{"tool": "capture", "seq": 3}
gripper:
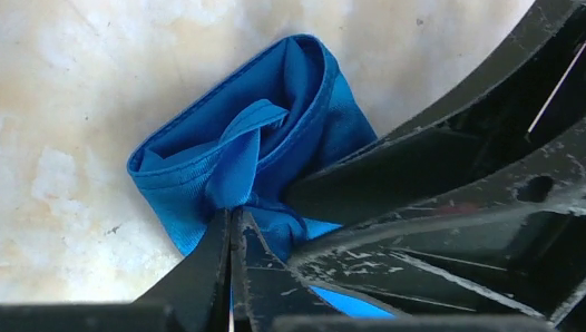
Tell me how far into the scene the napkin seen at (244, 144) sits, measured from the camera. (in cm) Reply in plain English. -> The range from the camera to the napkin seen at (244, 144) is 15.3cm.
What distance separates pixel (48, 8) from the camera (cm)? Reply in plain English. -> Along the camera's viewing axis, pixel (48, 8) is 14.2cm out.
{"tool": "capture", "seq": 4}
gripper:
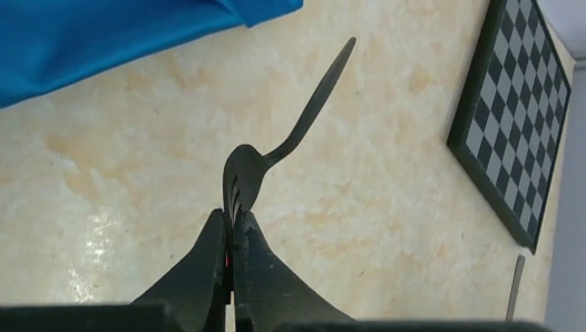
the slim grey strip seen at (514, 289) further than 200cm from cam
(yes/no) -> No.
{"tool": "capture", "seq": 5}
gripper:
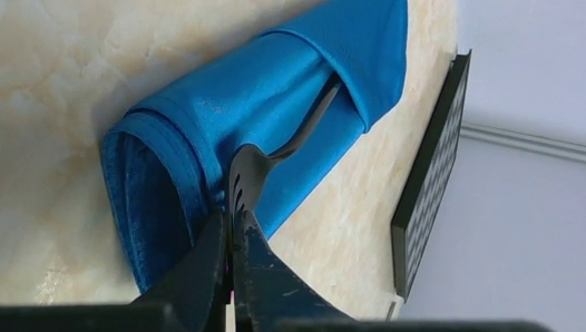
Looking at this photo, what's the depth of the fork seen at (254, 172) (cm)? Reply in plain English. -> In camera coordinates, the fork seen at (254, 172) has a depth of 17.2cm.
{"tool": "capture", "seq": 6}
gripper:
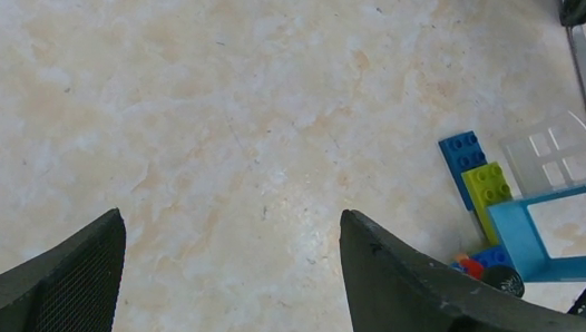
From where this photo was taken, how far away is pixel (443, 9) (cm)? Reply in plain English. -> Relative to the camera, pixel (443, 9) sits at a depth of 48.1cm.
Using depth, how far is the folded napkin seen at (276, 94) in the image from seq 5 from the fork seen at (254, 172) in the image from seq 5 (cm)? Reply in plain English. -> The direct distance between the folded napkin seen at (276, 94) in the image from seq 5 and the fork seen at (254, 172) in the image from seq 5 works out to 3.8cm.
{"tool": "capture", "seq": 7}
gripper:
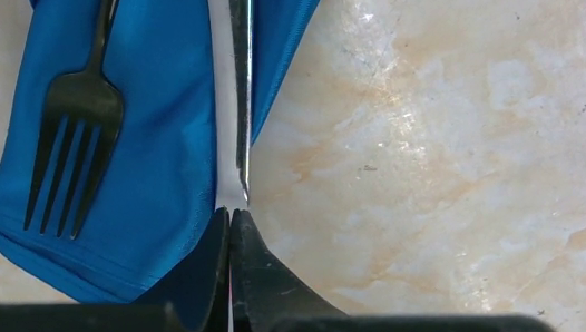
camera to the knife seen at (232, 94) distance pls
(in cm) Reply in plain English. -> In this image, the depth of the knife seen at (232, 94) is roughly 15.9cm.
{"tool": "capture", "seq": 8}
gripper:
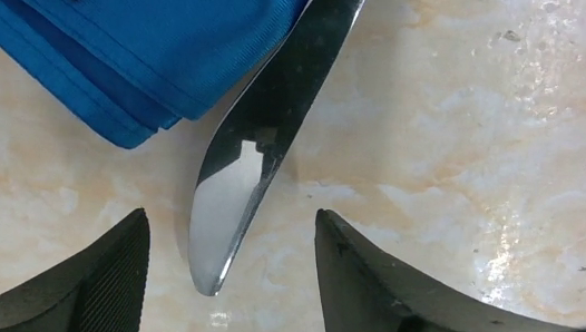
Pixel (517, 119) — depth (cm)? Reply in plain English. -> Pixel (517, 119) is at a depth of 15.3cm.
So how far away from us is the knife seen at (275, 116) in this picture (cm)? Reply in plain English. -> The z-distance from the camera to the knife seen at (275, 116) is 13.2cm.
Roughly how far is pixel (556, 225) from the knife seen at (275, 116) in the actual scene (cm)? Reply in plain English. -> Pixel (556, 225) and the knife seen at (275, 116) are 11.0cm apart.
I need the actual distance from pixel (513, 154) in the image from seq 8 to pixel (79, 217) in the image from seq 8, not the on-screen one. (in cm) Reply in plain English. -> Pixel (513, 154) in the image from seq 8 and pixel (79, 217) in the image from seq 8 are 15.1cm apart.
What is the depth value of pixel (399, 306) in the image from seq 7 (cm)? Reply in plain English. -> From the lens, pixel (399, 306) in the image from seq 7 is about 21.3cm away.
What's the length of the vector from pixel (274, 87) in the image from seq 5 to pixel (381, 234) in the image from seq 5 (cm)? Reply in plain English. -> The distance of pixel (274, 87) in the image from seq 5 from pixel (381, 234) in the image from seq 5 is about 44.1cm.
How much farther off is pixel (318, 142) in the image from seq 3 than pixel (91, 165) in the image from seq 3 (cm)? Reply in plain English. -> Seen from the camera, pixel (318, 142) in the image from seq 3 lies further off than pixel (91, 165) in the image from seq 3 by about 3.0cm.
